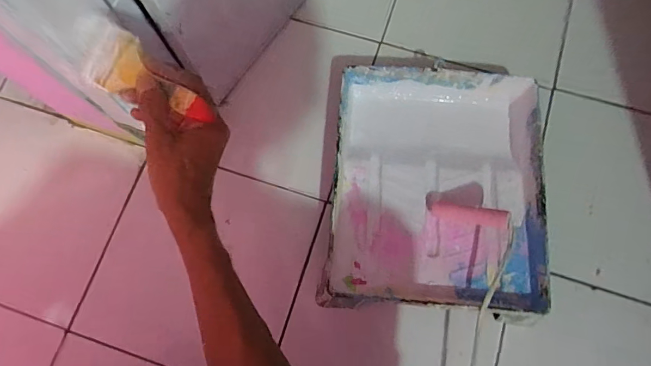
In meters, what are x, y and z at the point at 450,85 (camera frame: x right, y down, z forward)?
(0.195, -0.152, 0.646)

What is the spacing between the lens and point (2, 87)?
27.22 inches

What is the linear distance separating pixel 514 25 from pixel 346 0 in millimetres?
347

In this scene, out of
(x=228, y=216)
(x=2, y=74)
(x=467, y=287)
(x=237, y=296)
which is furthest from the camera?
(x=2, y=74)

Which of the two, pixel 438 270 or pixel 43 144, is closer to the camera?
pixel 438 270

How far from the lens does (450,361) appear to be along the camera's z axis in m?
0.56

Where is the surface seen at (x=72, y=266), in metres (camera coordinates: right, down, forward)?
(-0.384, 0.127, 0.627)

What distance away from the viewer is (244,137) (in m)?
0.67

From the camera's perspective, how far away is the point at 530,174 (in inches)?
23.36

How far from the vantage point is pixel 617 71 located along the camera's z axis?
2.324 ft

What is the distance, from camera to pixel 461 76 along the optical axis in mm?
632

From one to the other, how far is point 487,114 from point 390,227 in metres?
0.25

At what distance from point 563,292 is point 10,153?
921 mm

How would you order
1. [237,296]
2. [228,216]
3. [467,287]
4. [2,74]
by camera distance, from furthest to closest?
[2,74] > [228,216] > [467,287] > [237,296]

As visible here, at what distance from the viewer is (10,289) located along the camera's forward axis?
620mm

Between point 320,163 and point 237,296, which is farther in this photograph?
point 320,163

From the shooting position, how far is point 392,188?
61.4 centimetres

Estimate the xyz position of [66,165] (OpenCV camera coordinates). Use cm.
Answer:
(-41.7, -2.8, 66.6)

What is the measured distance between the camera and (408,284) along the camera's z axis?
56.3 cm

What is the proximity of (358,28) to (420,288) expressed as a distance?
17.52 inches

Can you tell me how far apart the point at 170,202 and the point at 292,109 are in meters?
0.36

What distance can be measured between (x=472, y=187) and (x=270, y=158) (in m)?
0.31

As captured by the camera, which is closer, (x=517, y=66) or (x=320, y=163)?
(x=320, y=163)
